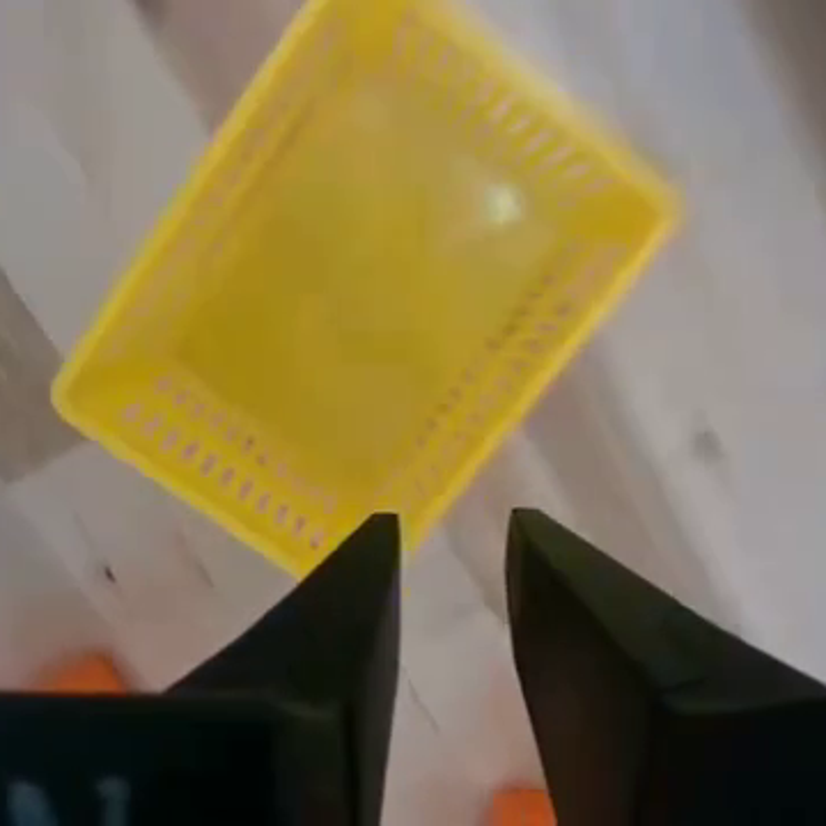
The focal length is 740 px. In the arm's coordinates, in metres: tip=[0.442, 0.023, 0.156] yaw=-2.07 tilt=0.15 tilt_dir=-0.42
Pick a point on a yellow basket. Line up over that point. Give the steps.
Yellow basket: pixel (363, 322)
Going straight down, the gripper lands at: (421, 376)
Offset right in the image ≈ -0.020 m
Offset up in the image ≈ 0.019 m
Image right, in the arm's axes = (cos(yaw), sin(yaw)) = (cos(-2.07), sin(-2.07)) = (-0.479, -0.878)
Image up, in the arm's axes = (-sin(yaw), cos(yaw)) = (0.878, -0.479)
Move = offset right × image right + offset up × image up = -0.020 × (-0.479, -0.878) + 0.019 × (0.878, -0.479) = (0.026, 0.008) m
Goal = tip + move = (0.442, 0.023) + (0.026, 0.008) = (0.468, 0.031) m
Distance to move = √(0.026² + 0.008²) = 0.027 m
Lined up to begin with (within 0.02 m)? 0.027 ≥ 0.02, so no
